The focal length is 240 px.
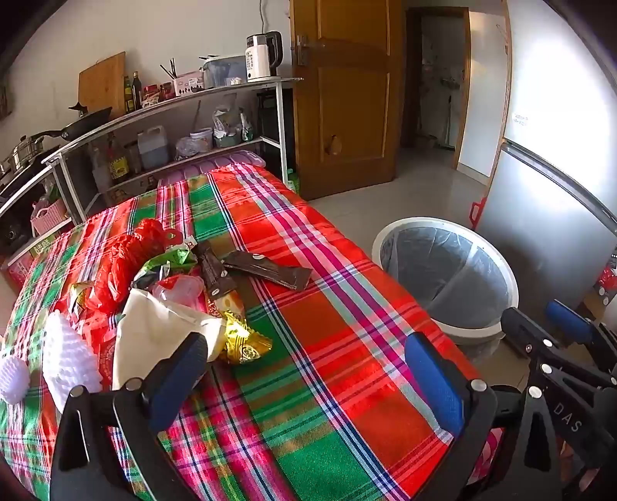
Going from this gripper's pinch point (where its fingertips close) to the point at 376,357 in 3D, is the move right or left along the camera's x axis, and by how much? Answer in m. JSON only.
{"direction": "right", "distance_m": 0.052}

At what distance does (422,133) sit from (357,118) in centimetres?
200.4

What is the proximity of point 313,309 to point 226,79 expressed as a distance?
1.176 m

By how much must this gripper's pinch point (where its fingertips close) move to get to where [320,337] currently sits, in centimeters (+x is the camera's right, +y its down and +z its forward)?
(1.2, 1.9, 4.0)

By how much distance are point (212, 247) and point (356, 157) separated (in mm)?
1319

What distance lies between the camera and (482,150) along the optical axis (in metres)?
1.637

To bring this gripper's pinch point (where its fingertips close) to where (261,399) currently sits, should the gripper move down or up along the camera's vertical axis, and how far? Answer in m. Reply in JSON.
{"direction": "down", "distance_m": 0.053}

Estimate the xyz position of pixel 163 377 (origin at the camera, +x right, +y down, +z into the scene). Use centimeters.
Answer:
(-5.0, 4.0, 6.6)

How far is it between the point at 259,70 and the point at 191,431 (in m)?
1.070

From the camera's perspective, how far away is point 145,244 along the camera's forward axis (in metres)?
0.197

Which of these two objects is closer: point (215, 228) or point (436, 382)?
point (436, 382)

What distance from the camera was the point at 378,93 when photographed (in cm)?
109.9

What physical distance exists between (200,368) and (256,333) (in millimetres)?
43

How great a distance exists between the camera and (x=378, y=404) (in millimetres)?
130

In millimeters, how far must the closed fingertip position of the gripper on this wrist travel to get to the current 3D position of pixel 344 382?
53

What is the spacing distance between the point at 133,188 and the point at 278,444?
53.96 inches

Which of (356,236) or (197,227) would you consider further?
(356,236)

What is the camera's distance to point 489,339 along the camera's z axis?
0.201 m

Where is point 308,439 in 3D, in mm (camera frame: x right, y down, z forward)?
(2, 105, 115)

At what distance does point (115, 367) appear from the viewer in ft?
0.339

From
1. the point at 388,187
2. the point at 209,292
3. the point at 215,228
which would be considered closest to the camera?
the point at 209,292

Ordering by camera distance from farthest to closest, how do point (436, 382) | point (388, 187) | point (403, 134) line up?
point (403, 134) > point (388, 187) > point (436, 382)

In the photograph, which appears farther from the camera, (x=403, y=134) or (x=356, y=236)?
(x=403, y=134)

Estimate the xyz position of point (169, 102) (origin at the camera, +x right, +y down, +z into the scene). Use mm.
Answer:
(-511, -611, 627)

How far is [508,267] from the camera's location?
0.895 ft

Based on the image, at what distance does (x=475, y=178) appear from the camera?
1844 mm

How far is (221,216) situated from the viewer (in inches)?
11.92
